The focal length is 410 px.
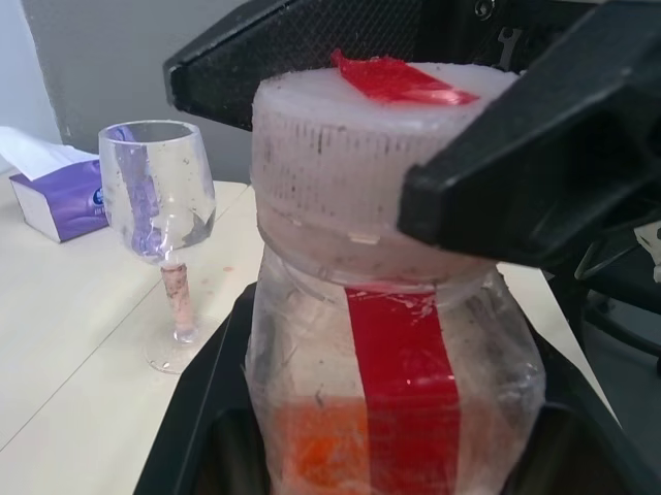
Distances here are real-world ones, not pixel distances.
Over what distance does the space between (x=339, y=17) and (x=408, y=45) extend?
0.98 inches

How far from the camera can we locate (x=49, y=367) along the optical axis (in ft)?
1.009

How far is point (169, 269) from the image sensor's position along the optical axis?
29.4cm

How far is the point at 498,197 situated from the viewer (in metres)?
0.045

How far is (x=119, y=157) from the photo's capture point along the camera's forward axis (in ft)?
0.760

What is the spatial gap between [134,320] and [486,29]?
14.01 inches

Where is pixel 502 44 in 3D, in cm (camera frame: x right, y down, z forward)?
(4.0, -4.8, 9.4)

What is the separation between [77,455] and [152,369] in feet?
0.240

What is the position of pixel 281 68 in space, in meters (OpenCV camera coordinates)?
(-0.009, -0.031, 0.070)

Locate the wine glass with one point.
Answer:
(160,230)

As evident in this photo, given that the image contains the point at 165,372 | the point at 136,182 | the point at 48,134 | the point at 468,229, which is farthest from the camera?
the point at 48,134

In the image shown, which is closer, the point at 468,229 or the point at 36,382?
the point at 468,229

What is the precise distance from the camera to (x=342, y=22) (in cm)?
6.6

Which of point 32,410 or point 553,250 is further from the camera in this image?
point 32,410

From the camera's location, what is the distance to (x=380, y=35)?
76 mm

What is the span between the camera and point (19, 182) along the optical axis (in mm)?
476

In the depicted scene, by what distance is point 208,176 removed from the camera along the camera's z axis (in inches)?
10.83

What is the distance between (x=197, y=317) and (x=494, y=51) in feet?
1.080
